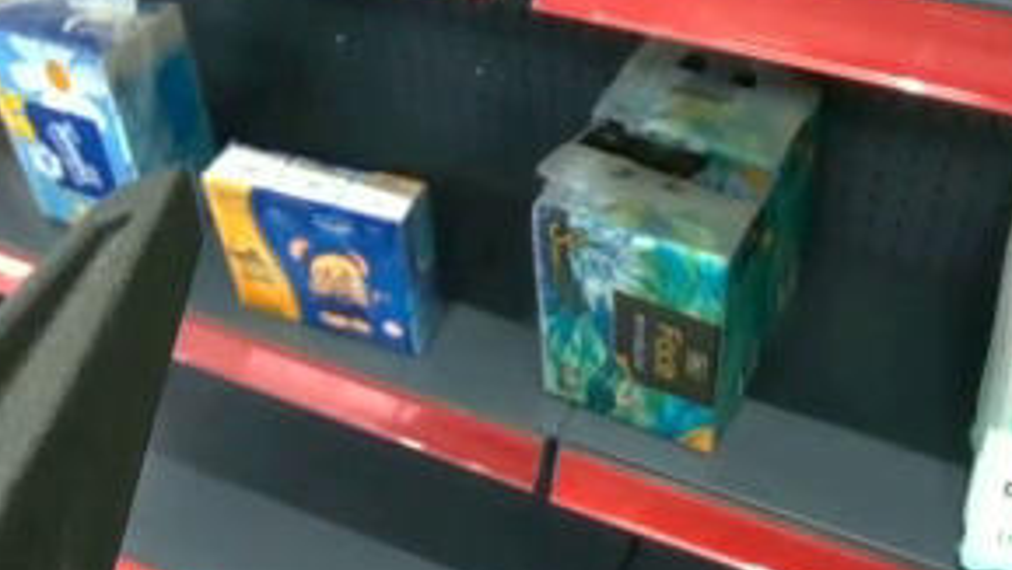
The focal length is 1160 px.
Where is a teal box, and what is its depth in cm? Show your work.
Pixel: (96, 89)
Opposite edges: (4, 125), (192, 56)
Apparent size = √((192 − 4)² + (125 − 56)²) = 200 px
Actual size ≈ 14.9 cm
Distance = focal length × actual size / apparent size = 1160 × 14.9 / 200 = 86.4 cm
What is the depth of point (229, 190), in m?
0.78
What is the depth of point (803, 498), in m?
0.75
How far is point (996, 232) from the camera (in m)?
0.84
